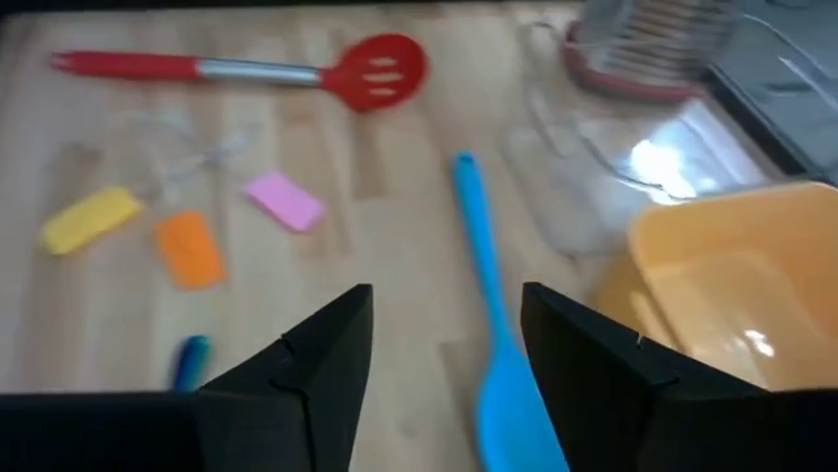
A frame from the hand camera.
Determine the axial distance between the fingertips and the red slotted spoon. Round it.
0.33m
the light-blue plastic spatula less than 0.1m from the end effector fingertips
no
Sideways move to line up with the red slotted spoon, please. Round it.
left: 0.05m
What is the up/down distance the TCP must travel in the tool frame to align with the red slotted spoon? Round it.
up: 0.05m
